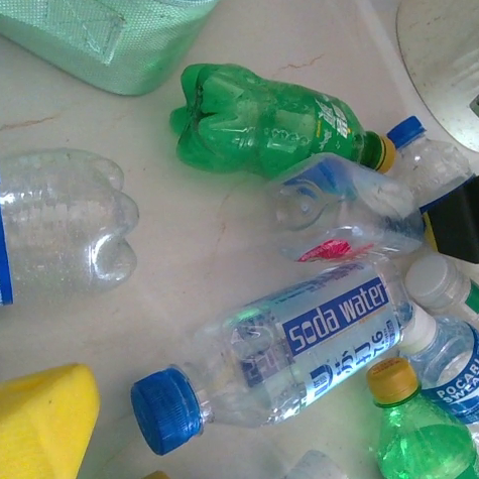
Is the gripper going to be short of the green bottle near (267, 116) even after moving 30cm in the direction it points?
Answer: no
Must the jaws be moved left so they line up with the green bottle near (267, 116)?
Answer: yes
